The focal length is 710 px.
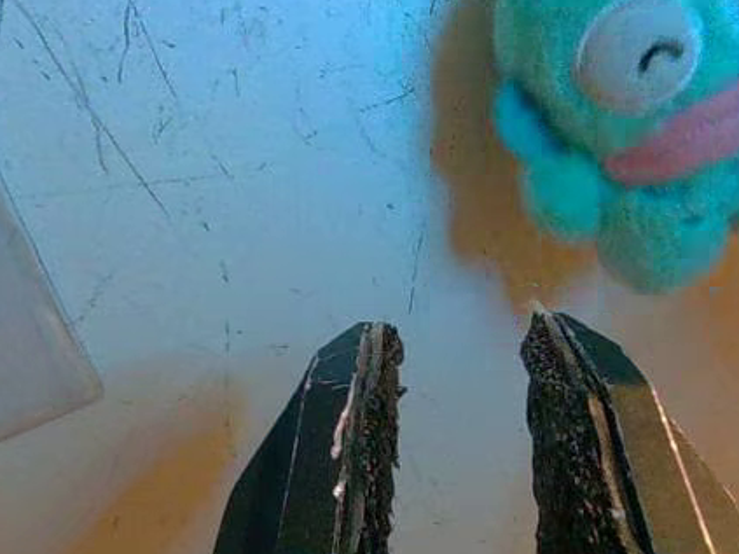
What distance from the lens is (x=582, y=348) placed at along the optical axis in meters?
0.093

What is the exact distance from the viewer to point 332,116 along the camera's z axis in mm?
152

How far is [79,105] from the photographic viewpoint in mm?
130

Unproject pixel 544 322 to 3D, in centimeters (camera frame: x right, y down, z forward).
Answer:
(2.6, 0.7, 10.4)

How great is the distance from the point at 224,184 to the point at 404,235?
0.152 ft

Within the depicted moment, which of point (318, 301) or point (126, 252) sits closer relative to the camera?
point (126, 252)

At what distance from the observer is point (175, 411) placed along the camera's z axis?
0.542 ft

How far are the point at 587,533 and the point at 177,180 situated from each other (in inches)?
4.04

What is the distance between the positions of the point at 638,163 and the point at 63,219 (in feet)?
0.375

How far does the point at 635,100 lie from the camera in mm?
136

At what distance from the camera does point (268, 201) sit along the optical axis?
0.506 ft

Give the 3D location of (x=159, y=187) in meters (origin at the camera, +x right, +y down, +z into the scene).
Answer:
(-0.042, -0.018, 0.143)

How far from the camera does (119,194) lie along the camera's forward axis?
0.458 ft

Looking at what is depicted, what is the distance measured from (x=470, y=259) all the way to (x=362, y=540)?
0.118 meters

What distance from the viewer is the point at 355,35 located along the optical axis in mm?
147

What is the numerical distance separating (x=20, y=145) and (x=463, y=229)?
0.101 meters

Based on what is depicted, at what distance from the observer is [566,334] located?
0.320 ft

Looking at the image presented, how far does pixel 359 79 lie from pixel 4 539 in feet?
0.419

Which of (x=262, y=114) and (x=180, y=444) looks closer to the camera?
(x=262, y=114)

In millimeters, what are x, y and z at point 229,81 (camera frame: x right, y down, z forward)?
(-28, -39, 140)

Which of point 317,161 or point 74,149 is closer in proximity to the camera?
point 74,149
